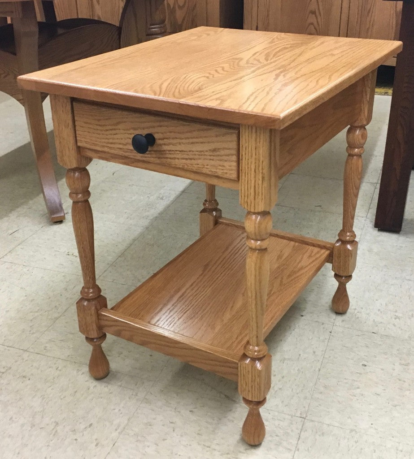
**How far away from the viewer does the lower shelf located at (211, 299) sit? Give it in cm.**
Around 184.2 centimeters.

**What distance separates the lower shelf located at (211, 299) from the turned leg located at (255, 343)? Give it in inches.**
Close to 11.2 inches.

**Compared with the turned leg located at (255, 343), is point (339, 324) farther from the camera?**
Yep

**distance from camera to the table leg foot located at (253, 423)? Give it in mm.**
Depth: 1629 millimeters.

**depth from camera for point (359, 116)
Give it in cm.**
Roughly 180.0 centimeters.

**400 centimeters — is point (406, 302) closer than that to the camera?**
Yep

